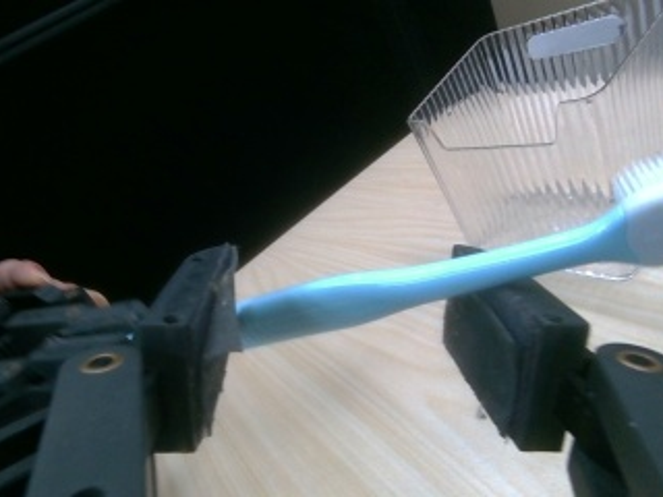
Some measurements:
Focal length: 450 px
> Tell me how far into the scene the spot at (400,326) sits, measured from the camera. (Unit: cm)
About 29.1 cm
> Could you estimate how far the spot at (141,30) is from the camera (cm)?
About 81.6 cm
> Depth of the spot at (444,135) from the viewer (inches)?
About 11.2 in
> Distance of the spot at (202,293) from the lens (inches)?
About 3.1 in
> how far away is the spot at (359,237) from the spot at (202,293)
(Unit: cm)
About 33.4 cm
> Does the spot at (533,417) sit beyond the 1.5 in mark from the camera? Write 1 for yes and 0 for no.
1
